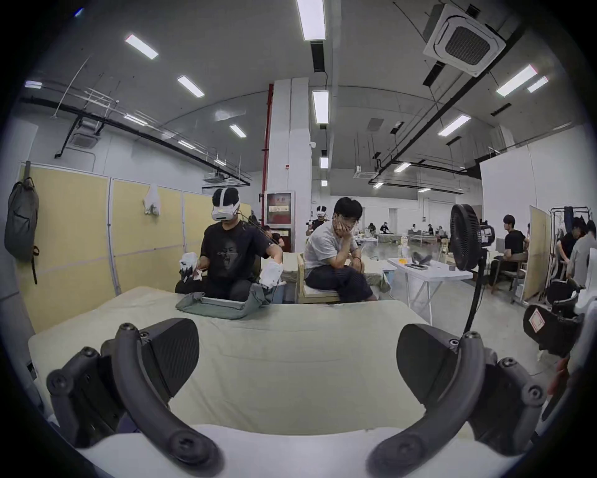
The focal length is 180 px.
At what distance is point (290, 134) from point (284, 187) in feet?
4.635

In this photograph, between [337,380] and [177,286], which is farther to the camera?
[177,286]

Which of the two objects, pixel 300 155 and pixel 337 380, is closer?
pixel 337 380

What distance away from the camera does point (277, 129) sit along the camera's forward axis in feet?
13.104

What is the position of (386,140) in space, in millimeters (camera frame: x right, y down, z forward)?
(4218, -4716, 6941)

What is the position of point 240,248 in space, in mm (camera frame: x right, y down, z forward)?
(-412, 64, 1209)

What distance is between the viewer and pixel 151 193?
1.324 meters

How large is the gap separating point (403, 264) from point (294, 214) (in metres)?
3.053

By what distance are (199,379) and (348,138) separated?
903.4 cm

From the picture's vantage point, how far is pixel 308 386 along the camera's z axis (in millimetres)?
422

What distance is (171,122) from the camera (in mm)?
4894

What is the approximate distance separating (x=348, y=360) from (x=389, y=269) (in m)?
2.204

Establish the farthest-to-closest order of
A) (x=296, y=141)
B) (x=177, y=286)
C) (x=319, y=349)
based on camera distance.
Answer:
1. (x=296, y=141)
2. (x=177, y=286)
3. (x=319, y=349)

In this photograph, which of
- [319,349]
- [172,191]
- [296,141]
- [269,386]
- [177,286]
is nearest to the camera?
[269,386]

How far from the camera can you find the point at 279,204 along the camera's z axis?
390.4 cm

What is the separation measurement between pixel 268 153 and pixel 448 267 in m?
4.355

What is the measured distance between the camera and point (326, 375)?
18.38 inches

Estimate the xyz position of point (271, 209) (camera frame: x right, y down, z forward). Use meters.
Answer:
(-0.603, -0.666, 3.917)

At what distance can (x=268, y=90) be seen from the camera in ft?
13.746

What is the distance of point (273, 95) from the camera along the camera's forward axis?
390.8cm

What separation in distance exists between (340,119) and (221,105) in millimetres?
4512

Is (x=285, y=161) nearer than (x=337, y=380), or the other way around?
(x=337, y=380)

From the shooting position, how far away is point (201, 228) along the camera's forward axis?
87.36 inches
